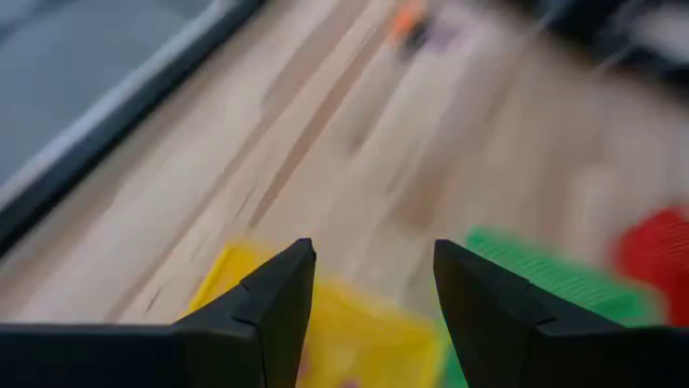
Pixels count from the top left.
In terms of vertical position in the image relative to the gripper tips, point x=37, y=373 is further down.
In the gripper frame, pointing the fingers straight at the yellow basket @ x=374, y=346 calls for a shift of 1.0 centimetres to the right and 13.6 centimetres down.
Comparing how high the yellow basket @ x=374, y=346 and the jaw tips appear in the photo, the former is lower.
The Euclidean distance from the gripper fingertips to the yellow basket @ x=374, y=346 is 17.4 centimetres.
